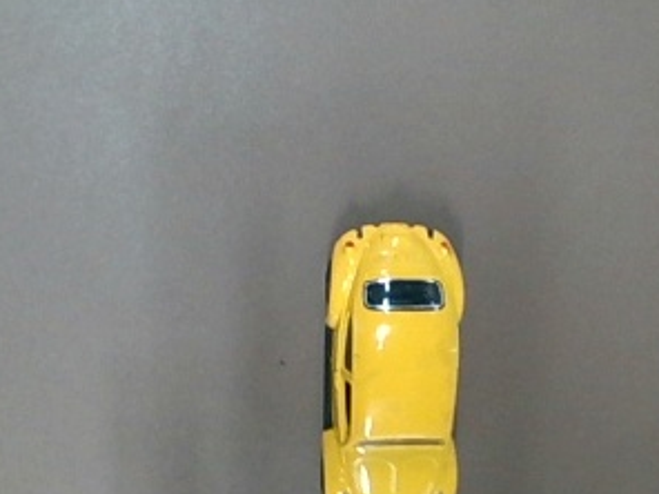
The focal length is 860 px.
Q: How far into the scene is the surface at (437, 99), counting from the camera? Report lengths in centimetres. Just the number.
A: 31
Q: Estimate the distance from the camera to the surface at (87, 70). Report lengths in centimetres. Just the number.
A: 29
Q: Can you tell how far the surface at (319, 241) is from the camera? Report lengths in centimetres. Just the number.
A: 31
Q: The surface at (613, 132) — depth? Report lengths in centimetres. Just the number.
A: 31
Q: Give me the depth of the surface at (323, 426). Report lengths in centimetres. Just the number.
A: 32
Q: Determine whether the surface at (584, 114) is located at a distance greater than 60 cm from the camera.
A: no
